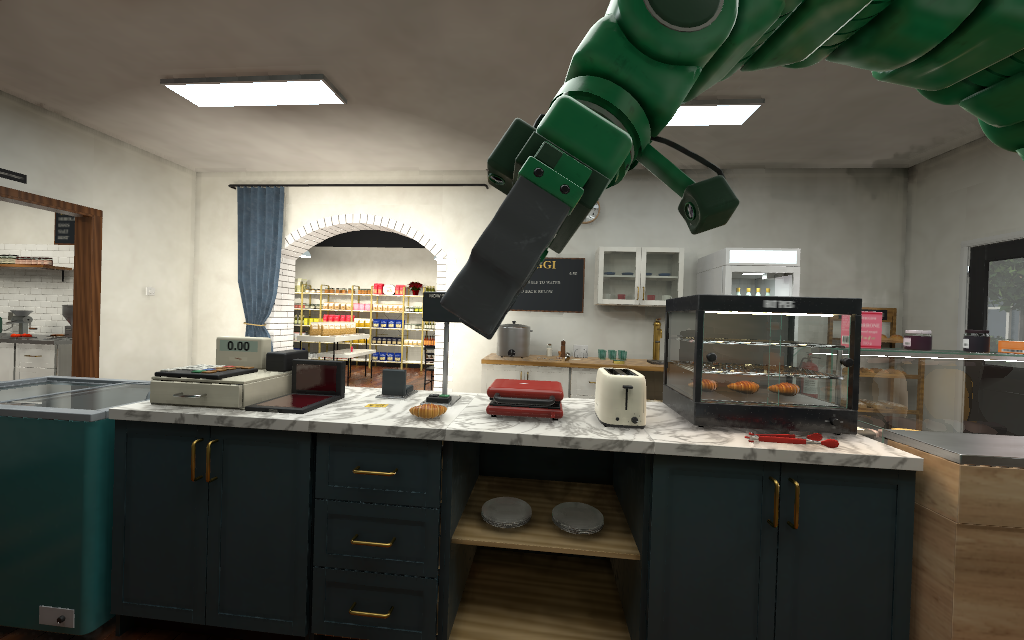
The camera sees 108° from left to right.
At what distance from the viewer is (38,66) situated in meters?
2.493

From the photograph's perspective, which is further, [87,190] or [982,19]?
[87,190]

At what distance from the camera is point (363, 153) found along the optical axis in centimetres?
369.6

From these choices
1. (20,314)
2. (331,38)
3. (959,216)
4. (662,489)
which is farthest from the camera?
(20,314)

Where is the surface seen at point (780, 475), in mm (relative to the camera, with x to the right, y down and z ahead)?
(867, 502, 1199)

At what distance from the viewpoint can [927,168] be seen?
3.442m

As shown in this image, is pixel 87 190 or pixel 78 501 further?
pixel 87 190

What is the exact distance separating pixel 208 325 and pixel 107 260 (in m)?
1.078

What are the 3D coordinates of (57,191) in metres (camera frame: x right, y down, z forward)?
(-3.827, -1.082, 3.126)

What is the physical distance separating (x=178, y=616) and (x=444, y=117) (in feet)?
10.631

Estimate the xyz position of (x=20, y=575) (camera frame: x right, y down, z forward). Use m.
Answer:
(-1.880, 0.977, 1.420)

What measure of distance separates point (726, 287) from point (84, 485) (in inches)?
157.12

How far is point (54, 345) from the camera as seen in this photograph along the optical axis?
12.564ft

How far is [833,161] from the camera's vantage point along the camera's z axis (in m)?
3.543

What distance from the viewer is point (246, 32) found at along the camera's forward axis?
212.7 centimetres

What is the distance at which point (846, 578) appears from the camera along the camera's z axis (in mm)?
1183

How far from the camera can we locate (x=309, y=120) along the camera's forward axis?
10.132 feet

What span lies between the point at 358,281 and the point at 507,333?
6.696 m

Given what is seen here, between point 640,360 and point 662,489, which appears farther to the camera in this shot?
point 640,360

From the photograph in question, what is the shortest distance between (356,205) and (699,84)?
175.64 inches

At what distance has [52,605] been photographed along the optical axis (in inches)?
55.42

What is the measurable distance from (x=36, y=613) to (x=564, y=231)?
248.2 centimetres

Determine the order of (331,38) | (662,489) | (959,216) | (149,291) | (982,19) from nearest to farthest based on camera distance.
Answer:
(982,19) < (662,489) < (331,38) < (959,216) < (149,291)
